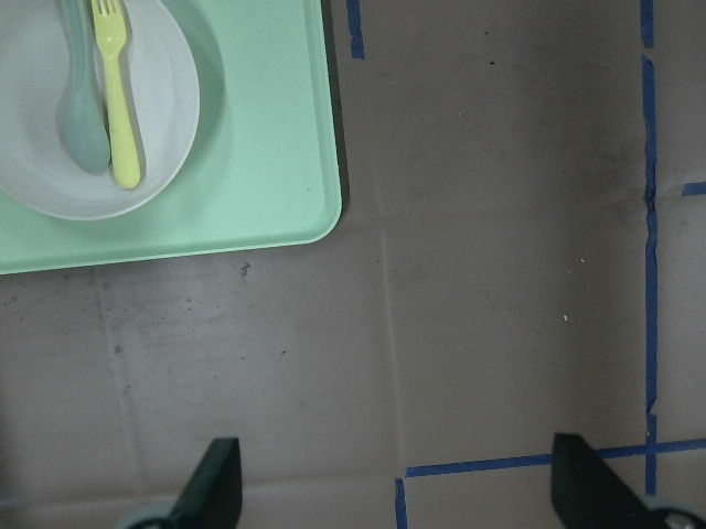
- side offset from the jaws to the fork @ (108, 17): left by 20.8 cm
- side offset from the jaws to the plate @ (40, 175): left by 28.0 cm
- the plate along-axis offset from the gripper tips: 28.5 cm
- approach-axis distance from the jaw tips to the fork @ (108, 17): 27.1 cm
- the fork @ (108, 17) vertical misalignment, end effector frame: up by 22.6 cm
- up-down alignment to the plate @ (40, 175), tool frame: up by 10.2 cm
